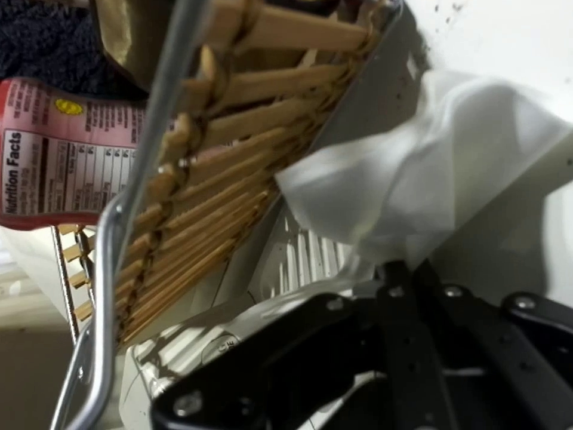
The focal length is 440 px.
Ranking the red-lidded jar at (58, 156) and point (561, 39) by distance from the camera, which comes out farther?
the red-lidded jar at (58, 156)

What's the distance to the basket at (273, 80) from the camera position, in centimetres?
12.3 cm

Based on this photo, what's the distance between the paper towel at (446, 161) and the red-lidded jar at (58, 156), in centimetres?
16.1 cm

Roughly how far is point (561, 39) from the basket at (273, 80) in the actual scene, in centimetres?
8.1 cm

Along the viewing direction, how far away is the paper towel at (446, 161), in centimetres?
12.2 cm

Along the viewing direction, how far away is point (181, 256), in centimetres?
20.2 cm

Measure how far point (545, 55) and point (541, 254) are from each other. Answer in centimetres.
5.8 cm

